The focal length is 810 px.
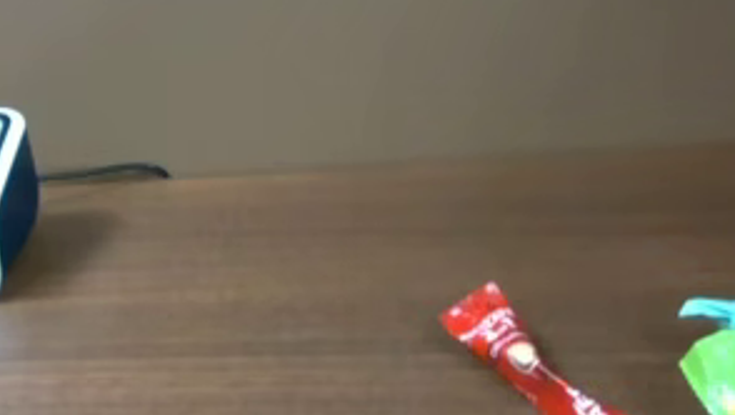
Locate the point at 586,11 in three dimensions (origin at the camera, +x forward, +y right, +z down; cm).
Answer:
(60.2, 15.2, -14.0)

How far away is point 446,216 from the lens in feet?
1.845

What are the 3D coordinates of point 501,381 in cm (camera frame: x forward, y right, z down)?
(40.8, 6.2, 8.4)

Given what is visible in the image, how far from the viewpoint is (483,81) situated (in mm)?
620

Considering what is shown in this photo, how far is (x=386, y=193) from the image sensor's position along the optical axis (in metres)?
0.596

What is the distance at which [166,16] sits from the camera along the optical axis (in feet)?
1.892

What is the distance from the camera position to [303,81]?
0.609 m

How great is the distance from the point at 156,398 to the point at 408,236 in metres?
0.209

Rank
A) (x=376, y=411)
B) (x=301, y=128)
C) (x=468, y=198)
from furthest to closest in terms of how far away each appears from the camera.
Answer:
(x=301, y=128) → (x=468, y=198) → (x=376, y=411)

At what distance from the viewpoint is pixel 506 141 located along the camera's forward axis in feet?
2.116

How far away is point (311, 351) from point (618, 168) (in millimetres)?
302

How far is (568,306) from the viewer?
0.465 meters

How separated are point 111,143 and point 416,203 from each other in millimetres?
243

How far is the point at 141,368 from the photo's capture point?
1.376 ft

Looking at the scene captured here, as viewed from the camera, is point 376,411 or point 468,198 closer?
point 376,411

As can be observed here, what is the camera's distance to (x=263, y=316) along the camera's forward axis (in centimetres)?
46.1

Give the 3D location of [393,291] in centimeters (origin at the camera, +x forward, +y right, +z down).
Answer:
(48.4, 1.3, 4.9)

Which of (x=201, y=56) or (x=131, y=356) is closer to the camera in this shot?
(x=131, y=356)

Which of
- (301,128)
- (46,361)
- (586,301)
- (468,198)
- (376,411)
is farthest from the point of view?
(301,128)

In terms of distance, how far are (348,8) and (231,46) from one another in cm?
9.0

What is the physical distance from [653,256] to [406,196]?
16.6 centimetres

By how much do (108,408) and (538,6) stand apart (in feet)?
1.323

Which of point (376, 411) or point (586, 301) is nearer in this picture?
point (376, 411)
